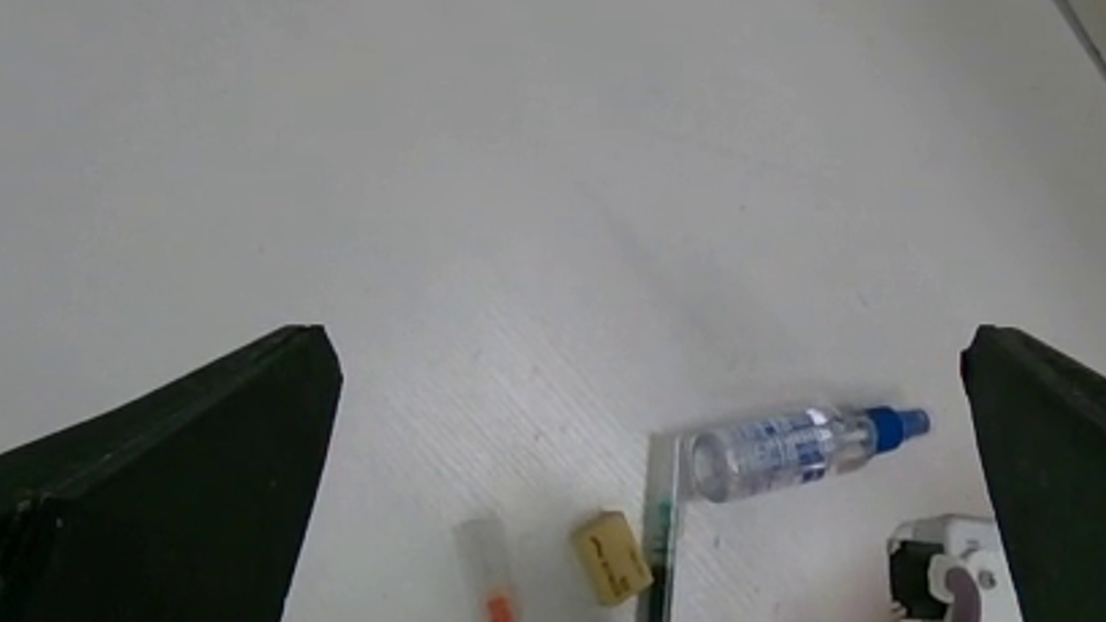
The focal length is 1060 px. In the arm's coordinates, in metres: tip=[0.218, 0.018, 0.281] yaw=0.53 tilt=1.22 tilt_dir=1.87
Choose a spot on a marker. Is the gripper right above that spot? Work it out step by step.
Marker: at (482, 534)
Spot straight below the gripper: (269, 454)
Error right in the picture ≈ 0.082 m
Error up in the picture ≈ -0.027 m
Picture right, in the arm's axes = (cos(yaw), sin(yaw)) = (cos(0.53), sin(0.53)) = (0.863, 0.506)
Picture up, in the arm's axes = (-sin(yaw), cos(yaw)) = (-0.506, 0.863)
Move = error right · picture right + error up · picture up = 0.082 · (0.863, 0.506) + (-0.027) · (-0.506, 0.863) = (0.084, 0.018) m
Target = tip + move = (0.218, 0.018) + (0.084, 0.018) = (0.302, 0.036) m
Length of the move = √(0.084² + 0.018²) = 0.086 m
Lined up (within 0.02 m)? 0.086 ≥ 0.02, so no
